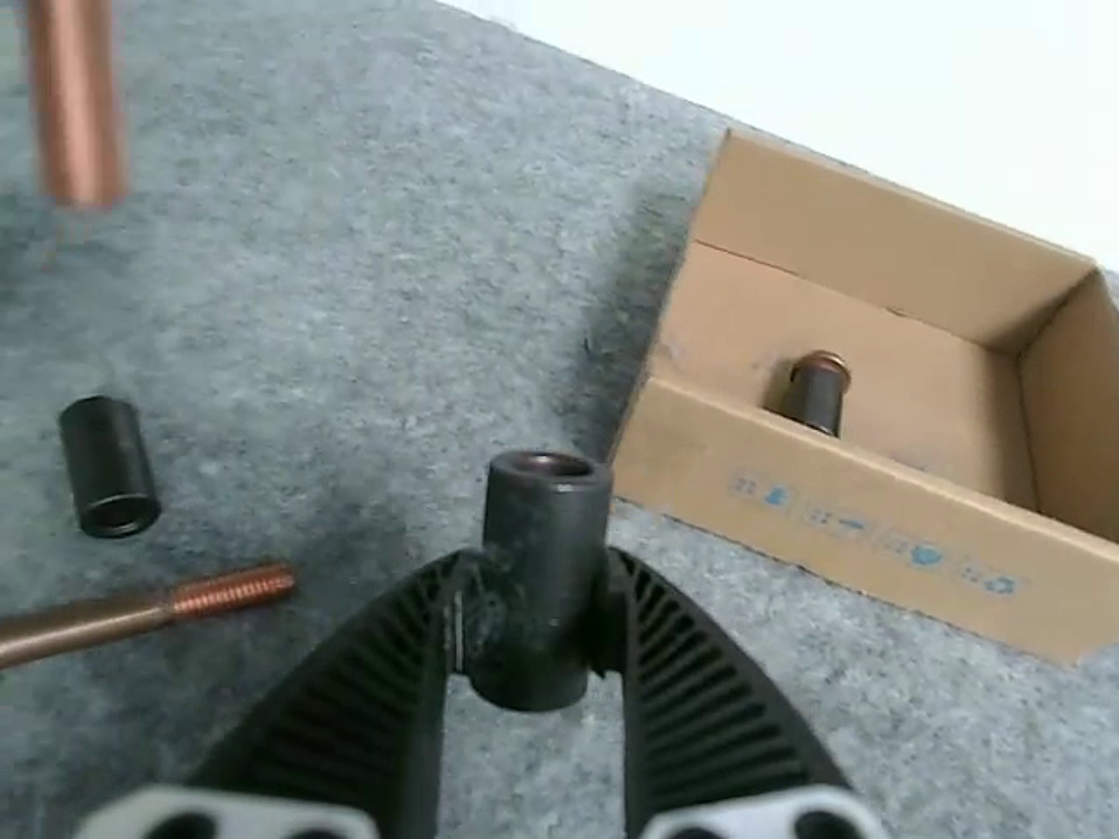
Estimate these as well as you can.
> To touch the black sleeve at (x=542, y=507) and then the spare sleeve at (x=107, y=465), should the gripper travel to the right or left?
Left
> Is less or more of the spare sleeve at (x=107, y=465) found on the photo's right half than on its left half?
Less
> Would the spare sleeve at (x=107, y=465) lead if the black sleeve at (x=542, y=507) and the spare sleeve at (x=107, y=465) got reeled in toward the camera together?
No
